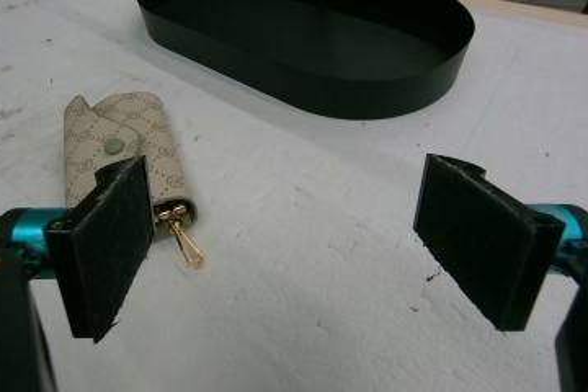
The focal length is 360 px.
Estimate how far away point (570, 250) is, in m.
0.072
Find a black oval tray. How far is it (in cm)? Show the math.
Position in the image: (334, 56)
Endpoints: (191, 59), (463, 59)
Apparent span = 463 − 191 = 272 px
Actual span ≈ 19.6 cm
Distance from the camera = focal length × actual span ÷ apparent span = 360 × 19.6 ÷ 272 = 25.9 cm
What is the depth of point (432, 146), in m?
0.210
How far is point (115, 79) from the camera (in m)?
0.284
